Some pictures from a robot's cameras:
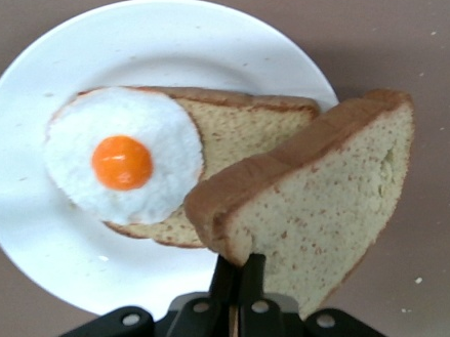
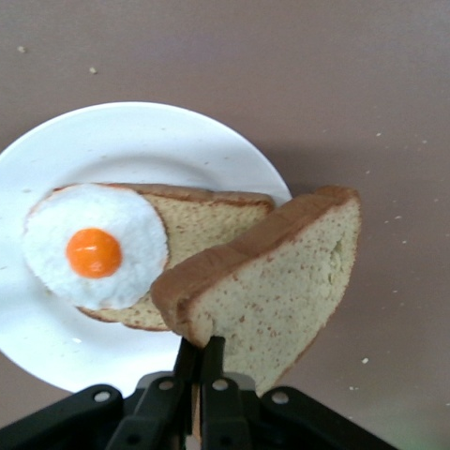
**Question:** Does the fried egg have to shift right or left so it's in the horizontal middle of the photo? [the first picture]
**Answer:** right

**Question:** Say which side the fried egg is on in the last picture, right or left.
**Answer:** left

